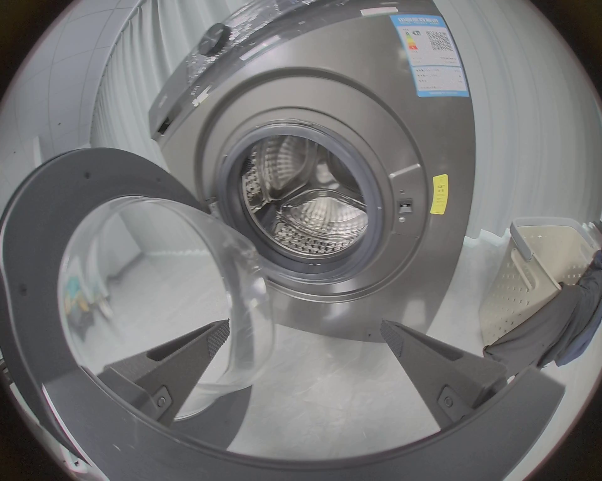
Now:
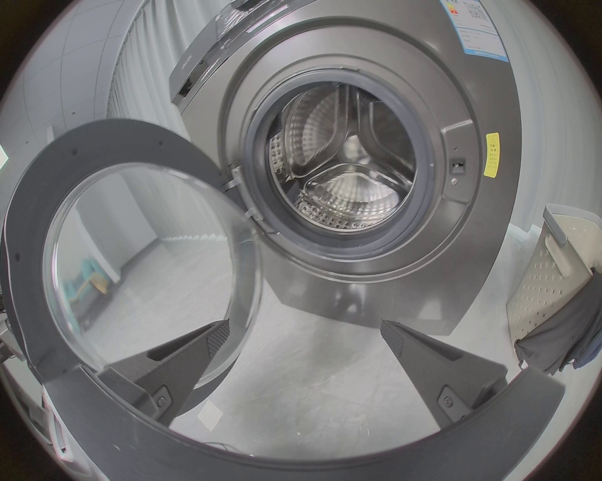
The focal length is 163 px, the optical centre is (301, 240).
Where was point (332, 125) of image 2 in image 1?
[304, 152]
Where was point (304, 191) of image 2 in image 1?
[280, 212]
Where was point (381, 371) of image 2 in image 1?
[357, 379]
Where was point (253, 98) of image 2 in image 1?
[224, 144]
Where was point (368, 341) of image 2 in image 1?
[344, 351]
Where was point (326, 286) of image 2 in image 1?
[302, 303]
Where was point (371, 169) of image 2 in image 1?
[341, 194]
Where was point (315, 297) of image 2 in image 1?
[295, 313]
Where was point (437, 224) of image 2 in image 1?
[390, 254]
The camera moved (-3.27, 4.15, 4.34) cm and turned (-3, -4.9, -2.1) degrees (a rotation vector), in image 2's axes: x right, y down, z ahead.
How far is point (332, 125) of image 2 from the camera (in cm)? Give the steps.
In image 1: (304, 152)
Lens distortion: too large to triangulate
Depth by eye ≈ 42.1 cm
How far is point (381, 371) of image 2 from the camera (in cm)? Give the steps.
In image 1: (357, 379)
Lens distortion: too large to triangulate
Depth by eye ≈ 34.3 cm
